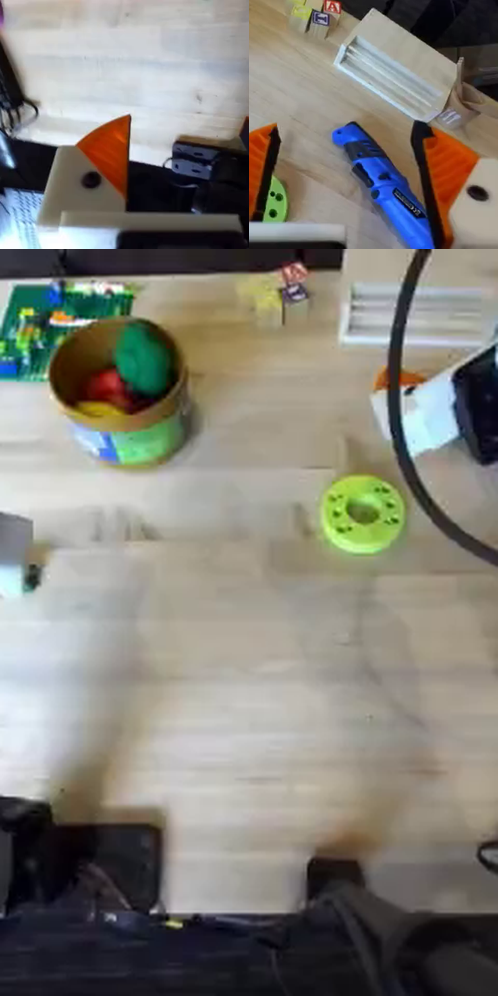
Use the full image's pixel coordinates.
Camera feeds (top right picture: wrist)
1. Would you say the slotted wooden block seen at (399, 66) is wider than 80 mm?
yes
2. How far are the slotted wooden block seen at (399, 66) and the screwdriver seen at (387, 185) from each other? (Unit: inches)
About 7.7 in, straight-line.
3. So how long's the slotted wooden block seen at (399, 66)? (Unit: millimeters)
I make the slotted wooden block seen at (399, 66) about 184 mm.
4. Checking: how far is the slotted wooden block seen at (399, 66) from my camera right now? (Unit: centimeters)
I'd estimate 44.3 cm.
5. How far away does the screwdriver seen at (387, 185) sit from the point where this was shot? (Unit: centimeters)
Maybe 34.7 cm.
